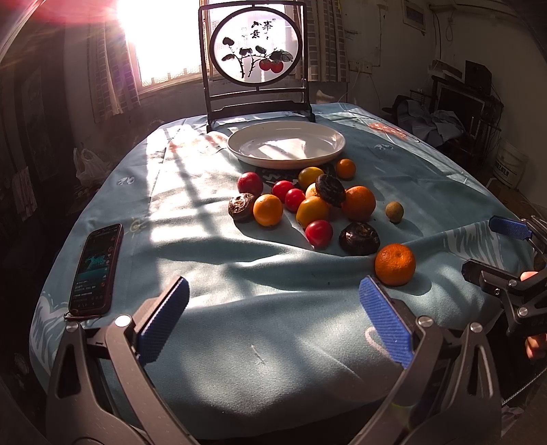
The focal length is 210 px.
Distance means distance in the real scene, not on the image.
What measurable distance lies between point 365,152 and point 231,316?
44.1 cm

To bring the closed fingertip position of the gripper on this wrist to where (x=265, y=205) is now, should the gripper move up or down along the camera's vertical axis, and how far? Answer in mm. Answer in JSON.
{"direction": "up", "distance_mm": 49}

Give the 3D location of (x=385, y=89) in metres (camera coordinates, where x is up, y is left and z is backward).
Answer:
(0.961, -0.840, -1.205)

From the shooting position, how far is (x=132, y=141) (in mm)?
1131

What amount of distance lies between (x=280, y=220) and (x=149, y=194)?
255 mm

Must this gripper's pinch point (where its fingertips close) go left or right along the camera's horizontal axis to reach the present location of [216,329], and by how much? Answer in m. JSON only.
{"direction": "left", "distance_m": 0.048}

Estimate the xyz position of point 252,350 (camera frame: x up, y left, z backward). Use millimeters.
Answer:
(-104, 17, -141)

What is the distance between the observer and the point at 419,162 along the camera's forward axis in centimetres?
39.0

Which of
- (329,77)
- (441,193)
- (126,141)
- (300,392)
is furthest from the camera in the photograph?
(126,141)

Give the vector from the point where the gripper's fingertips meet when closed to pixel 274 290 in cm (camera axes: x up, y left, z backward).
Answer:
(-3.7, -0.1, -6.7)

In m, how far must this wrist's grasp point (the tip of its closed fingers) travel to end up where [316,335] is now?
0.071

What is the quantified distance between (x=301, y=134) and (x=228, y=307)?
461 millimetres

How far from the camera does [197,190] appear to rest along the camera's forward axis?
1.127ft

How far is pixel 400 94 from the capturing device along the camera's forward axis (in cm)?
121.2

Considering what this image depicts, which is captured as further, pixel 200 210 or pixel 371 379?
pixel 200 210

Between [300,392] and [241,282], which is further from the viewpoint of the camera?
[241,282]

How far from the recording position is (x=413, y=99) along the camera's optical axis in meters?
1.030

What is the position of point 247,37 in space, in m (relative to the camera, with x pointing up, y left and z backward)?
(0.585, 0.086, -0.497)

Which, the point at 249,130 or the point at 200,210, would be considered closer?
the point at 200,210

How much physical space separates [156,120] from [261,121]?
89.8 cm

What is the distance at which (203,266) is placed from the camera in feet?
0.735

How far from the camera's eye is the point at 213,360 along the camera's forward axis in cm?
13.4

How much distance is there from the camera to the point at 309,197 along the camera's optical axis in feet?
0.849

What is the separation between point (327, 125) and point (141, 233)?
577mm

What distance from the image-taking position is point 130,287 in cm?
19.8

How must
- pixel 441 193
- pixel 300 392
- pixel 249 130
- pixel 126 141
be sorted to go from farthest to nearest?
pixel 126 141 > pixel 249 130 > pixel 441 193 > pixel 300 392

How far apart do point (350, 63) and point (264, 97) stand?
0.666 metres
